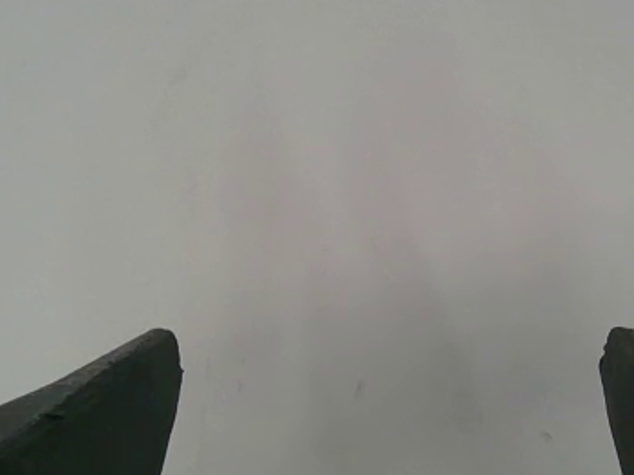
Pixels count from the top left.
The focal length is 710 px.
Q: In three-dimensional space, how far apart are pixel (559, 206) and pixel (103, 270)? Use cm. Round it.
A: roughly 21 cm
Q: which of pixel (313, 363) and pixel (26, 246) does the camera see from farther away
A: pixel (26, 246)
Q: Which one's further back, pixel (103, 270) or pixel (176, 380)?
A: pixel (103, 270)
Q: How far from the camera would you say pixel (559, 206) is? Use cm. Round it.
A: roughly 31 cm
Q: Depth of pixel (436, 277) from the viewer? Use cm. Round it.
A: roughly 30 cm
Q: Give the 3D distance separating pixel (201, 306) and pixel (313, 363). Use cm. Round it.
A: roughly 6 cm
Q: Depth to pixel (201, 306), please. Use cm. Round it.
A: roughly 31 cm
